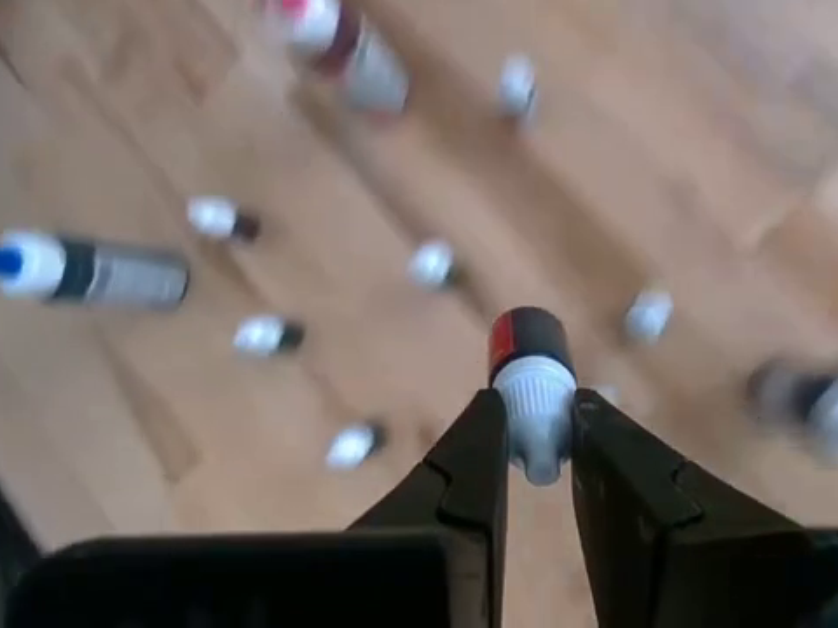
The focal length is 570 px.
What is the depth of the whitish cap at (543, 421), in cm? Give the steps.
Actual size ≈ 2.3 cm
Edges: (527, 358), (558, 476)
Apparent size = √((558 - 527)² + (476 - 358)²) = 122 px
Depth = focal length · actual size / apparent size = 570 · 2.3 / 122 = 10.7 cm
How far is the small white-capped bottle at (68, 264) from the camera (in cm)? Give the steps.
Actual size ≈ 3.2 cm
Edges: (63, 301), (73, 237)
Apparent size = √((73 - 63)² + (301 - 237)²) = 65 px
Depth = focal length · actual size / apparent size = 570 · 3.2 / 65 = 28.1 cm
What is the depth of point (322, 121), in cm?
33.4
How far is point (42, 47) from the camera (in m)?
0.376
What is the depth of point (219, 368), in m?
0.342
